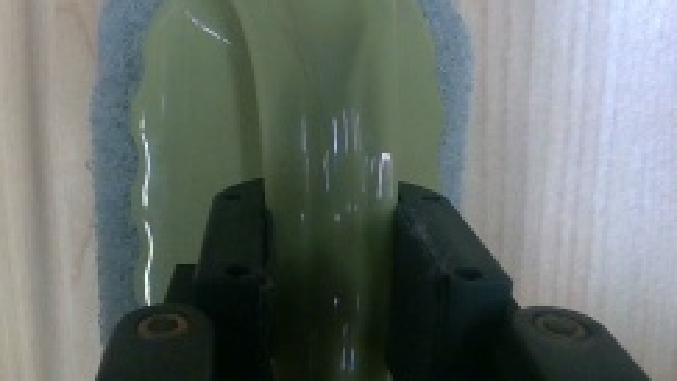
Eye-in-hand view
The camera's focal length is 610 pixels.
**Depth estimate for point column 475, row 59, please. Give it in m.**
0.18

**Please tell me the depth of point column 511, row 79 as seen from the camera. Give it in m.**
0.18

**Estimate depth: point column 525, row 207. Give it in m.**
0.19

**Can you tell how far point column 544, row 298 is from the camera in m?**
0.19

